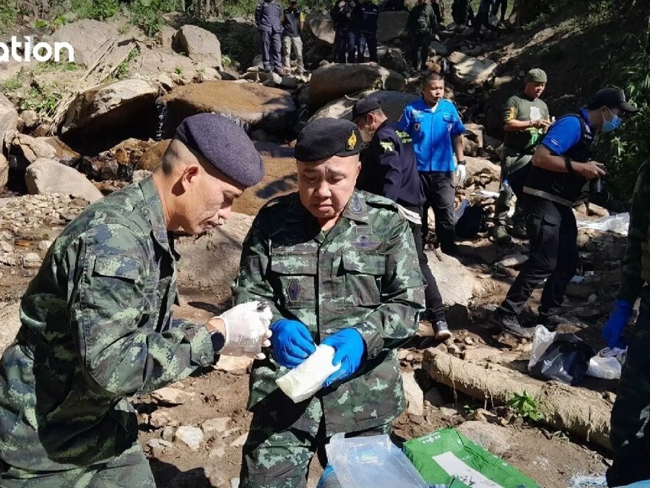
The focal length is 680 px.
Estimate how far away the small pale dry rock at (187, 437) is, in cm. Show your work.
Opposite edges: (174, 436), (203, 436)
True size ≈ 16.0 cm
Size in pixels = 203 - 174 = 29 px
Distance from the camera = focal length × true size / size in pixels = 680 × 16.0 / 29 = 375.2 cm
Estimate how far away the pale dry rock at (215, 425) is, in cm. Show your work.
Opposite edges: (200, 426), (228, 424)
True size ≈ 15.6 cm
Size in pixels = √((228 - 200)² + (426 - 424)²) = 28 px
Distance from the camera = focal length × true size / size in pixels = 680 × 15.6 / 28 = 378.9 cm
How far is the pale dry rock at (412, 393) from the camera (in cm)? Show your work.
Opposite edges: (409, 371), (417, 415)
True size ≈ 26.6 cm
Size in pixels = √((417 - 409)² + (415 - 371)²) = 45 px
Distance from the camera = focal length × true size / size in pixels = 680 × 26.6 / 45 = 402.0 cm
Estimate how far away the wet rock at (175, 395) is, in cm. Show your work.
Opposite edges: (150, 394), (193, 398)
True size ≈ 26.0 cm
Size in pixels = √((193 - 150)² + (398 - 394)²) = 43 px
Distance from the camera = focal length × true size / size in pixels = 680 × 26.0 / 43 = 411.2 cm
